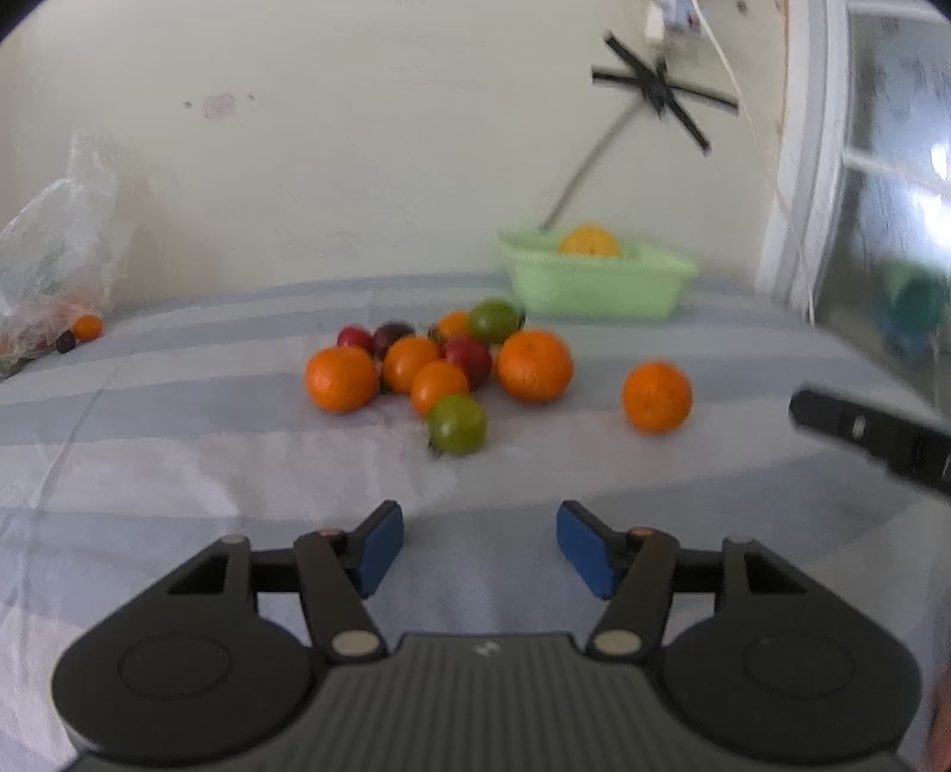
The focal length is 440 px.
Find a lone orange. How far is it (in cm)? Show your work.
Position in the image: (657, 396)
Endpoints: (657, 360), (657, 436)
Apparent size = 436 − 360 = 76 px
Real size ≈ 3.9 cm
Depth = focal length × real size ÷ apparent size = 440 × 3.9 ÷ 76 = 22.6 cm
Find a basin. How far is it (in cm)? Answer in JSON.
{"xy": [594, 288], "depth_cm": 33.7}
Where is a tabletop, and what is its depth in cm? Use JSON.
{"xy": [178, 464], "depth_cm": 18.0}
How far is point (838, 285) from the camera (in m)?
0.497
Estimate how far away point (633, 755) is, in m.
0.037
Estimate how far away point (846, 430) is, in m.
0.127
